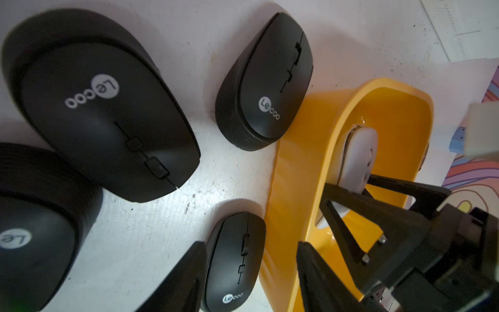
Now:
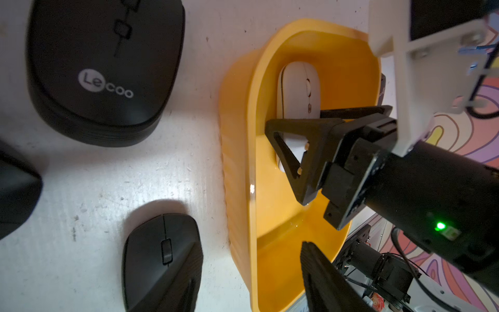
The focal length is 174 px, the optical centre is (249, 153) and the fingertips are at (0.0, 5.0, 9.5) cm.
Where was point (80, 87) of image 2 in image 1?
[258, 106]
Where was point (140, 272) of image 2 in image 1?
[224, 256]
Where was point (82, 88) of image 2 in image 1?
[258, 107]
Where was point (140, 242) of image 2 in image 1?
[229, 230]
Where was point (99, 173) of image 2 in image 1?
[219, 165]
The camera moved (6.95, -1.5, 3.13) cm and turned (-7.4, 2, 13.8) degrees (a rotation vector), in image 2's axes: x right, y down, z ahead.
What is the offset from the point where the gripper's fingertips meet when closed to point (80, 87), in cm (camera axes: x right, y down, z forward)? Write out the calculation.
Match in image 1: (258, 106)
Lens distortion: small
Without the rotation = (258, 106) rotated by (7.4, -2, -13.8) degrees = (237, 81)
Disparity in x = 237 - 80 = 157 px
Pixels from centre = 237 - 249 = -12 px
Depth = (focal length · move right - pixels from centre · move ahead) / disparity = (174 · 6.95 - (-12) · 3.13) / 157 = (1209.3 - (-37.56)) / 157 = 1246.86 / 157 = 7.9 cm
Right of the camera ≈ -7.6 cm
Down from the camera ≈ -2.8 cm
Offset = (right, down, depth) - fingertips = (-7.6, -2.8, 7.9) - (0.0, 5.0, 9.5) = (-7.6, -7.8, -1.6) cm
Would closing now pinch that exact spot? no
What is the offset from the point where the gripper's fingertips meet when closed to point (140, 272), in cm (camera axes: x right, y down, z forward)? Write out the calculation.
Match in image 1: (224, 256)
Lens distortion: small
Without the rotation = (224, 256) rotated by (7.4, -2, -13.8) degrees = (241, 232)
Disparity in x = 241 - 140 = 101 px
Pixels from centre = 241 - 249 = -8 px
Depth = (focal length · move right - pixels from centre · move ahead) / disparity = (174 · 6.95 - (-8) · 3.13) / 101 = (1209.3 - (-25.04)) / 101 = 1234.34 / 101 = 12.2 cm
Right of the camera ≈ -7.6 cm
Down from the camera ≈ 7.8 cm
Offset = (right, down, depth) - fingertips = (-7.6, 7.8, 12.2) - (0.0, 5.0, 9.5) = (-7.6, 2.8, 2.7) cm
Would closing now pinch that exact spot? no
